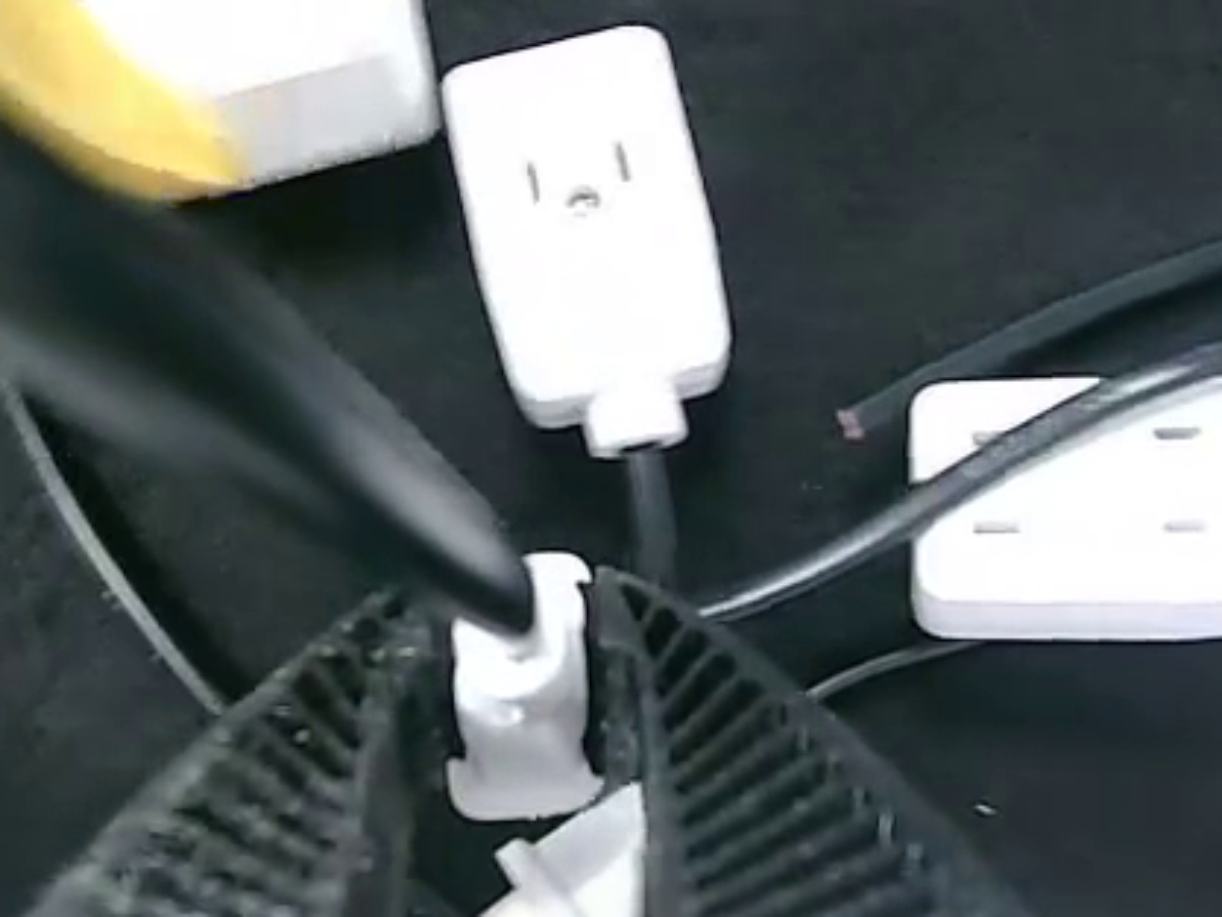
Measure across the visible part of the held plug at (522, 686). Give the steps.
Physical size ~ 1.3 cm
Opposite edges: (452, 690), (587, 683)
Size in pixels = sqrt((587 - 452)**2 + (690 - 683)**2) = 135 px
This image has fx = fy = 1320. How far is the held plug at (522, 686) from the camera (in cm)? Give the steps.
Distance from the camera = focal length * physical size / size in pixels = 1320 * 1.3 / 135 = 12.7 cm
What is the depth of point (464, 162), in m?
0.165
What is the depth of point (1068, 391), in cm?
16.4
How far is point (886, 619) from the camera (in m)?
0.176
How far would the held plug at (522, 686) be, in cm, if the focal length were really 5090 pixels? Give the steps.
Distance from the camera = focal length * physical size / size in pixels = 5090 * 1.3 / 135 = 49.0 cm
